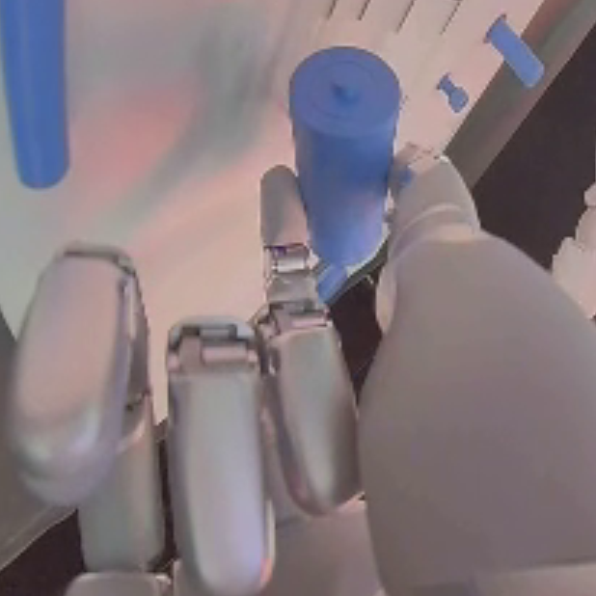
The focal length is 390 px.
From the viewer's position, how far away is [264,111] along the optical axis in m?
0.15

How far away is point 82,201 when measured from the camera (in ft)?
0.39

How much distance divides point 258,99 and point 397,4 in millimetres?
60

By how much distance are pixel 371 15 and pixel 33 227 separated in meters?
0.13

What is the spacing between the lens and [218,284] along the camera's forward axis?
0.771 feet

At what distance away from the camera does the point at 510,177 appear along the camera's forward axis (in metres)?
0.74

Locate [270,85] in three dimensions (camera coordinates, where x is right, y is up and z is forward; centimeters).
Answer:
(-1.2, 6.5, 14.1)

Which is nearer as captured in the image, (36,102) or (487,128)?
(36,102)

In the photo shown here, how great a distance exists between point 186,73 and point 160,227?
0.06 metres

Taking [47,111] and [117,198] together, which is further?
[117,198]

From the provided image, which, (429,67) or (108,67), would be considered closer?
(108,67)

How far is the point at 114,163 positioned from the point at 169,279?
0.255 feet

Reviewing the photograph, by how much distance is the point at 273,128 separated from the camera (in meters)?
0.16

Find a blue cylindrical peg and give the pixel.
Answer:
(345, 134)

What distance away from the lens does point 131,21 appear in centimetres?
8.7

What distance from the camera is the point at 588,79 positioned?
1.778ft

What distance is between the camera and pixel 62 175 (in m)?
0.09

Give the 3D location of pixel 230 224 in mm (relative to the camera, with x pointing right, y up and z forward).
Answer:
(-35, 29, 196)
